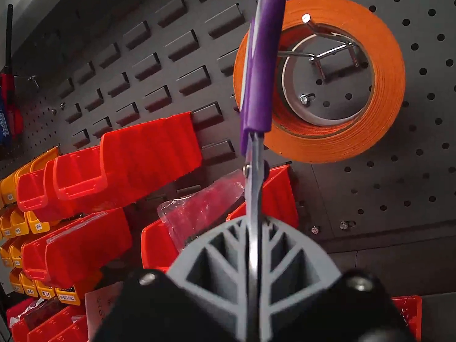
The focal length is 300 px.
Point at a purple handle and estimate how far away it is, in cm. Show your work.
Pixel: (270, 13)
Edges: (245, 61), (276, 65)
Size in the image = sqrt((276 - 245)^2 + (65 - 61)^2) = 31 px
Real size ≈ 1.3 cm
Distance = focal length * real size / size in the image = 300 * 1.3 / 31 = 12.6 cm
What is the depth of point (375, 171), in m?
0.314
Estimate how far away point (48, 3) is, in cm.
70.9
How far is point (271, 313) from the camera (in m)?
0.068
